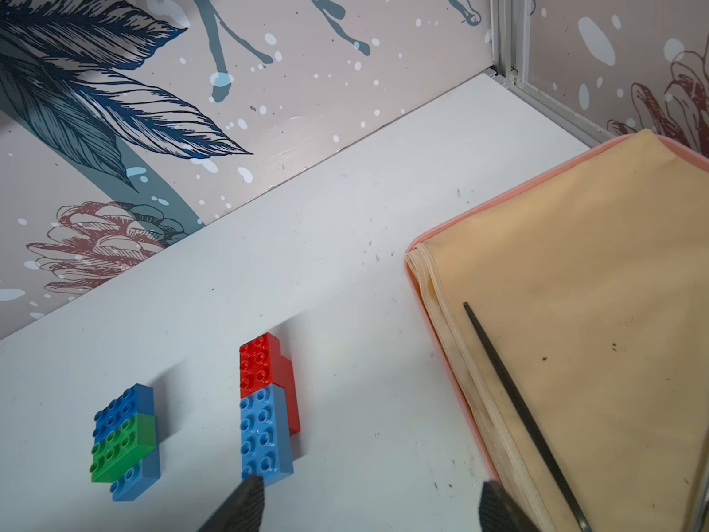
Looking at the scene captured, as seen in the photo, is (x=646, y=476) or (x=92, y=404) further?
(x=92, y=404)

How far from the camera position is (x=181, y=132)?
468 mm

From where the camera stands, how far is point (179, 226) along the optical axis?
1.820 feet

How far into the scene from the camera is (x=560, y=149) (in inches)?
12.44

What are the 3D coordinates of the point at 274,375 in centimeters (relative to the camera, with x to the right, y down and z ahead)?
(-6.9, 8.9, 26.7)

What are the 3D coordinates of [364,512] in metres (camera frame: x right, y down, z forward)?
(0.008, 0.167, 0.218)

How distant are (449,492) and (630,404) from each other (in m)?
0.13

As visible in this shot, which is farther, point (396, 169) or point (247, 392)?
point (396, 169)

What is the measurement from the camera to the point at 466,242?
0.919 feet

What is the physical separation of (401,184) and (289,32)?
0.25 metres

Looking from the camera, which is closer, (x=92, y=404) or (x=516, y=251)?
(x=516, y=251)

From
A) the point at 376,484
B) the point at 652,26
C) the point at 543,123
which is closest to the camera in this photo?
the point at 376,484

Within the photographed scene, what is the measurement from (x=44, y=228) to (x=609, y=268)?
76.1 cm

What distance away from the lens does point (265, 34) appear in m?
0.41

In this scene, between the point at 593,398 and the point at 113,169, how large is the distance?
0.64 meters

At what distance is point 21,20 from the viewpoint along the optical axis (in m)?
0.36

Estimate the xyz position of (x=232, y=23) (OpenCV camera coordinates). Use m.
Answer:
(-0.159, -0.297, 0.399)

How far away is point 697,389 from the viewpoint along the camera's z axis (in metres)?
0.17

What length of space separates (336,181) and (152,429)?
0.35 m

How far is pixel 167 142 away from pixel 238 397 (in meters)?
0.38

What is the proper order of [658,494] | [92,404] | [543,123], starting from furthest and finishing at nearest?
[92,404] → [543,123] → [658,494]

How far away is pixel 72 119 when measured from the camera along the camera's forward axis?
42.9 centimetres

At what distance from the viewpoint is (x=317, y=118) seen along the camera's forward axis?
490 mm
